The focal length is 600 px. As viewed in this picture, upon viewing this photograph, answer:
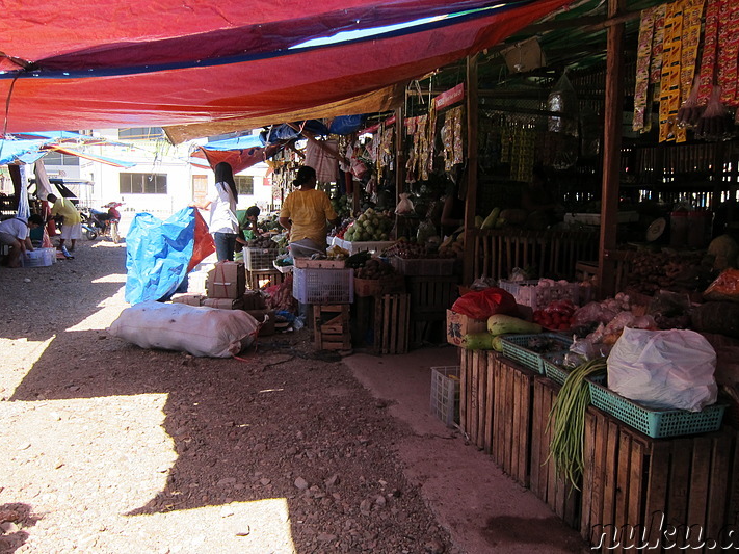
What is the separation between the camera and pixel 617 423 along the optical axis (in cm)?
291

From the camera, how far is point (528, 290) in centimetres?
559

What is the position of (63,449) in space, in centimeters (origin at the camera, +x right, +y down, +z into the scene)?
(-225, 127, 440)

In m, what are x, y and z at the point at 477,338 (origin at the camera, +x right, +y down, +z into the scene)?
(0.78, 0.44, 4.33)

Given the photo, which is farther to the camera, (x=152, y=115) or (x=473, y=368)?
(x=152, y=115)

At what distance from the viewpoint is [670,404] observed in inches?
107

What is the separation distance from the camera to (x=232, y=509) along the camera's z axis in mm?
3576

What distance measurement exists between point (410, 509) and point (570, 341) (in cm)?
156

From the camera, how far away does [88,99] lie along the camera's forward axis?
175 inches

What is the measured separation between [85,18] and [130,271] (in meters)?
7.94

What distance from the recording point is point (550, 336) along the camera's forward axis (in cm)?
419

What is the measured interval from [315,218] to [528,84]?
12.9 feet

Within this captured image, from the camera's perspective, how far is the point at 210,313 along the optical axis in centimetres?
686

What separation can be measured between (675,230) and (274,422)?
170 inches

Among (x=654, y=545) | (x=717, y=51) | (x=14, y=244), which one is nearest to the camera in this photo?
(x=654, y=545)

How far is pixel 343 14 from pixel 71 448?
360cm

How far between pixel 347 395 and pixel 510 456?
2.02 metres

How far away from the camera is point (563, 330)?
456 cm

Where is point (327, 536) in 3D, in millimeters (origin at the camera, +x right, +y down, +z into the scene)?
(-228, 1424, 3300)

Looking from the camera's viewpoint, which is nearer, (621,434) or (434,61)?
(621,434)

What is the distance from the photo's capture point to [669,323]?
371 cm

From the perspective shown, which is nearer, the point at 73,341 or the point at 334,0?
the point at 334,0

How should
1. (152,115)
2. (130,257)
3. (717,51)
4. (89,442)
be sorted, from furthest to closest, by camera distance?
1. (130,257)
2. (152,115)
3. (89,442)
4. (717,51)
